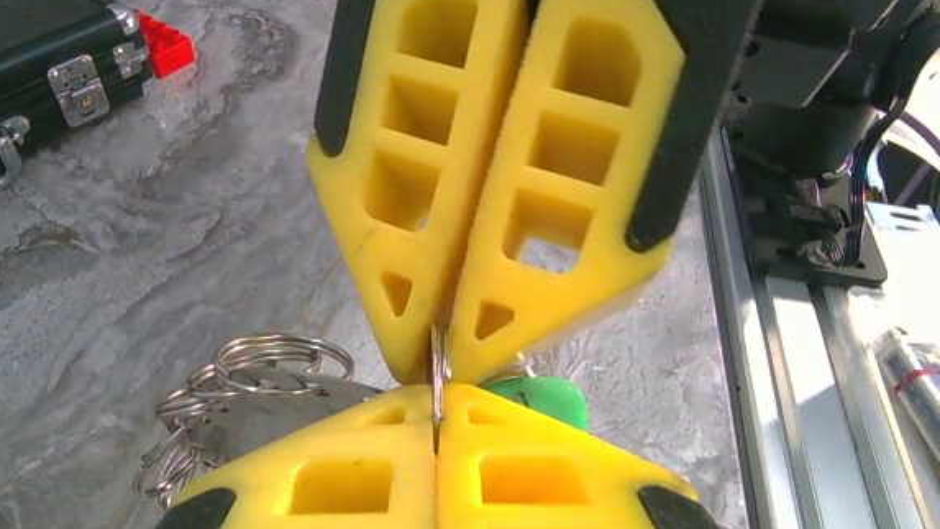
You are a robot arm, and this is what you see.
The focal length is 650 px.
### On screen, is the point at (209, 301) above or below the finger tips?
above

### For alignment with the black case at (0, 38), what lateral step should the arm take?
left by 9.7in

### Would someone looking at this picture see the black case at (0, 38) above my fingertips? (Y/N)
Y

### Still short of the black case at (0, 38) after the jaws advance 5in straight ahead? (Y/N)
Y

